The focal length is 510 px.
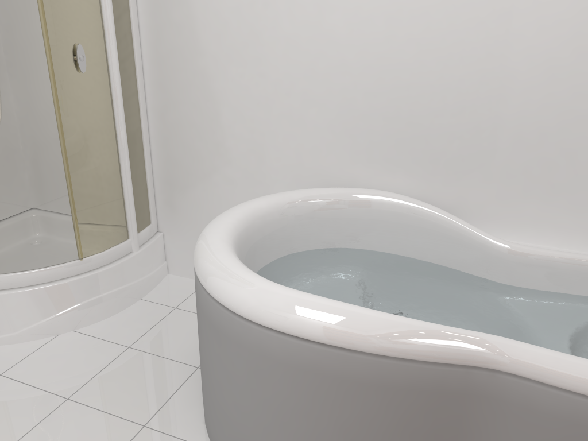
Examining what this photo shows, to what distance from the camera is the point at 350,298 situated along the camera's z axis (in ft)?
5.41

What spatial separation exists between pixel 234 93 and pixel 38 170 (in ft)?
4.34

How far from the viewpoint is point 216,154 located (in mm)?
2339

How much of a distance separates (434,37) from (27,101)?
2.07 metres

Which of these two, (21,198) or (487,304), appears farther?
(21,198)

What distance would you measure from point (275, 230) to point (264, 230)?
0.06m

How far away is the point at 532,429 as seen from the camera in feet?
3.98

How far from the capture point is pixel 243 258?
5.51ft

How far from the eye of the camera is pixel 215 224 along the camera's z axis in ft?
5.41

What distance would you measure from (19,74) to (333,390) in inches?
92.4

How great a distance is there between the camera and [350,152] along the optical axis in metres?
2.09

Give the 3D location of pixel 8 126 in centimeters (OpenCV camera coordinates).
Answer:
(-151, -50, 269)

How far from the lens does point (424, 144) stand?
196 centimetres

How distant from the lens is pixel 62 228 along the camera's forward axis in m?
2.81

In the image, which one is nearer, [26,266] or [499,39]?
[499,39]

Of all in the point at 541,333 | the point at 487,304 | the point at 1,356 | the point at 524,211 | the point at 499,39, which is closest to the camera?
the point at 541,333

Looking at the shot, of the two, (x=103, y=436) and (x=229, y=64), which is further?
(x=229, y=64)

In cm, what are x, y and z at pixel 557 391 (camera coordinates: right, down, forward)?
(60, 39, 116)

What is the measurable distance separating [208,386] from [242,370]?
0.26m

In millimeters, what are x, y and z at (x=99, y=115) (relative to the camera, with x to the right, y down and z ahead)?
(-799, -431, 2093)

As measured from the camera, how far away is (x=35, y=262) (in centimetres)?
257

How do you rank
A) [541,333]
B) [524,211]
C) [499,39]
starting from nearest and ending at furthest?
1. [541,333]
2. [499,39]
3. [524,211]

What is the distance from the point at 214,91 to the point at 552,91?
1.33 meters
